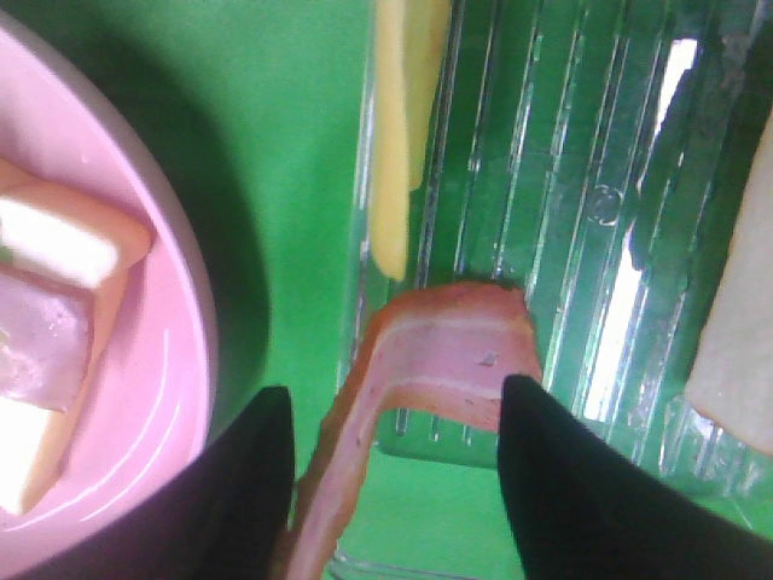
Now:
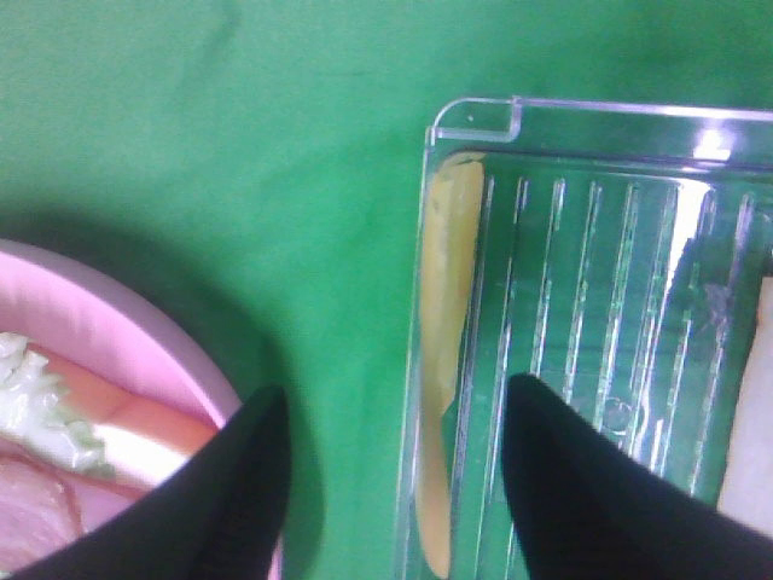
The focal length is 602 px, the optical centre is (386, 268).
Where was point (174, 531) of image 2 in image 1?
on the gripper
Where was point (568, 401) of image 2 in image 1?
[552, 188]
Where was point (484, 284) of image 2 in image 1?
[461, 39]
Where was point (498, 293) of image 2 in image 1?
[477, 50]
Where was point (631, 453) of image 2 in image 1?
[618, 251]
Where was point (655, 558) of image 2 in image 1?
on the gripper
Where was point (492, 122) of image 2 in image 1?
out of view
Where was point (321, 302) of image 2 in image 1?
[264, 64]
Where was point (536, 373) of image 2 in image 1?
[517, 155]
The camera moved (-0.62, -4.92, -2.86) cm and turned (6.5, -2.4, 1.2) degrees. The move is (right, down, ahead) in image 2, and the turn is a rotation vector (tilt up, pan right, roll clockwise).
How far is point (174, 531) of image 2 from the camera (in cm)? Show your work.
Match in image 1: it moves with the camera, so can't triangulate
Depth ≈ 7.1 cm
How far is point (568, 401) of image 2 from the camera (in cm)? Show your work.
Match in image 1: (552, 188)
Lens distortion: small
With the camera's turn undone = (552, 188) rotated by (-6.5, 2.4, -1.2) degrees = (577, 252)
Parallax in y = 252 - 401 = -149 px
Pixels from centre = 252 - 268 = -16 px
Depth = (focal length * move down - pixels from centre * move ahead) / parallax = (602 * (-4.92) - (-16) * (-2.86)) / (-149) = (-2961.84 - 45.76) / (-149) = -3007.6 / (-149) = 20.2 cm
